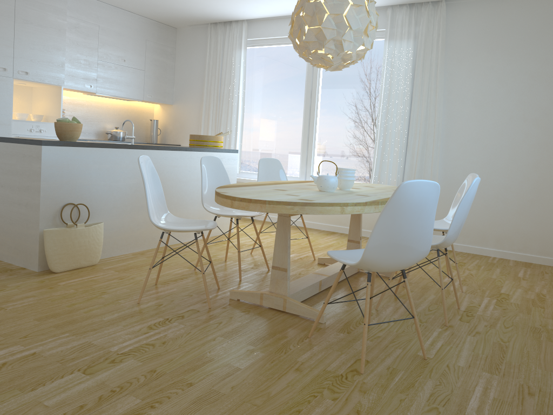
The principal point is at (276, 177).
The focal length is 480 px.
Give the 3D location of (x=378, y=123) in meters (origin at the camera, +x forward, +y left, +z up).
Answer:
(5.63, -1.21, 0.63)

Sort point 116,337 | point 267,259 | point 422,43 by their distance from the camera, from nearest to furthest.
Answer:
point 116,337 → point 267,259 → point 422,43

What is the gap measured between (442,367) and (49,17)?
17.0ft

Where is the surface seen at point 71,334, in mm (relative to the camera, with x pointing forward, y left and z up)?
(2404, 1034, -791)

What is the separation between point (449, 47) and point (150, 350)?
4473 mm

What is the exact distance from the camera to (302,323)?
9.05 ft

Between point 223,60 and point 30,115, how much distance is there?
8.44 ft

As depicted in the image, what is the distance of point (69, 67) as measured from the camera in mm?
5745

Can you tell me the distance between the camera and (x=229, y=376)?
2.07 m

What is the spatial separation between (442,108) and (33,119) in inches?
183

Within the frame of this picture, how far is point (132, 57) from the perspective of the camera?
656 centimetres

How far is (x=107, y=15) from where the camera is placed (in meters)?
6.15

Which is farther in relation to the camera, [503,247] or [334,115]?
[334,115]

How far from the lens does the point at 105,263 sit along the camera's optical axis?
3.80 metres

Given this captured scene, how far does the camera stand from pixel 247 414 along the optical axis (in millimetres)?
1792

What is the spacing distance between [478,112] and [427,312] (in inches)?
110

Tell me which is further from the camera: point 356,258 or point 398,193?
point 356,258

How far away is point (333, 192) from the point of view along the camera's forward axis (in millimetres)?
3250

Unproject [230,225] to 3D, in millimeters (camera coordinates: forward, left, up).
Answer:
(3997, 382, -399)

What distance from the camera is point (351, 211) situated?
2.67 metres

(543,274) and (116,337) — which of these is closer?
(116,337)

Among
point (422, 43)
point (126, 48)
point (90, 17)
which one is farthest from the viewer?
point (126, 48)

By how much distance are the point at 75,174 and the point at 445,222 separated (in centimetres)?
297
